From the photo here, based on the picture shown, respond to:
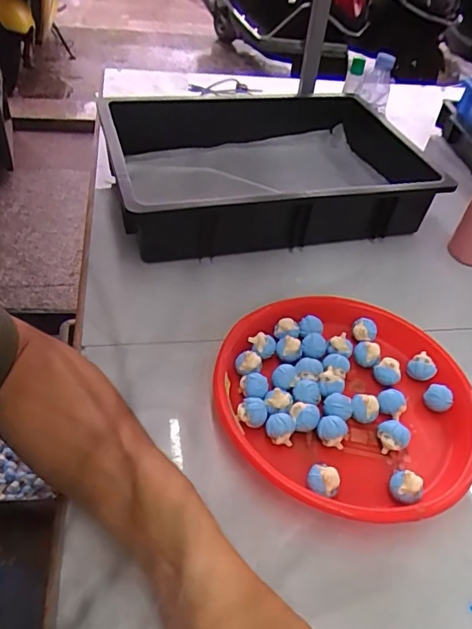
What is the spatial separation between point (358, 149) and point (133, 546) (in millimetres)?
713

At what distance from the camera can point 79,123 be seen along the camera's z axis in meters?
2.371

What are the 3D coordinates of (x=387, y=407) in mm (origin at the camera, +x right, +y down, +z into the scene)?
(149, 92, 479)

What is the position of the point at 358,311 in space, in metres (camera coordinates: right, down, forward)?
(0.140, -0.004, 0.561)

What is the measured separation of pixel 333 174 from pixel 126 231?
422mm

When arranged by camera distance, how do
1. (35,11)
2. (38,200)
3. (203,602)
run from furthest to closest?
(35,11)
(38,200)
(203,602)

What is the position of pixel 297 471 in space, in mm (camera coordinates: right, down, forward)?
(53, 137, 424)

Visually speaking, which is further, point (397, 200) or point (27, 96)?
point (27, 96)

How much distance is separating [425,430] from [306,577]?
191 millimetres

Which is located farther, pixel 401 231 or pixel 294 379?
pixel 401 231

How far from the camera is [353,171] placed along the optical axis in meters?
0.851

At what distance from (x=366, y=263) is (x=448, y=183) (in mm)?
148

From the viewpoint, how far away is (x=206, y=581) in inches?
11.55

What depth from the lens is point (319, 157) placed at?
88.3 centimetres

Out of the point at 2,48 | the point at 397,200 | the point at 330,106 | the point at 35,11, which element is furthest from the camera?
the point at 2,48

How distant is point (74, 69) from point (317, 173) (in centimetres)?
211.1

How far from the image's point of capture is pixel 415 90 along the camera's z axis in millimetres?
1207

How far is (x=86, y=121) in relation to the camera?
2.380 metres

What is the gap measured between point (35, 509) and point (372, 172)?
3.080 ft

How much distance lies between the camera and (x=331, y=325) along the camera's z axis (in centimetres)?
56.8

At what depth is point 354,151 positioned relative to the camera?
32.96 inches

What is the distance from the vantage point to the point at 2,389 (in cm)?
39.1

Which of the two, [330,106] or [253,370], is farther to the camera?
[330,106]
